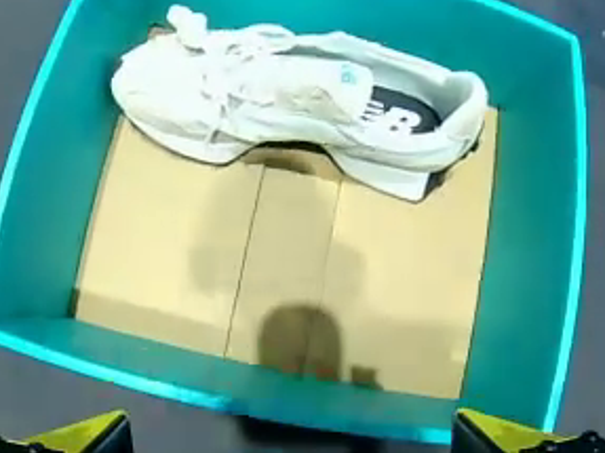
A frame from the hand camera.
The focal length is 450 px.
How far is the point at (x=60, y=274) from the point at (x=551, y=323)? [inches] Digits only.
Answer: 14.3
Next: depth of the point at (x=380, y=197) minus depth of the point at (x=551, y=323). [inches] Digits only.
Answer: 4.9
Which one's further back, the point at (x=310, y=89) or the point at (x=60, y=274)?
Answer: point at (x=60, y=274)
Using depth, how far is the point at (x=36, y=222) from the point at (x=471, y=30)? [inches] Digits only.
Answer: 13.8
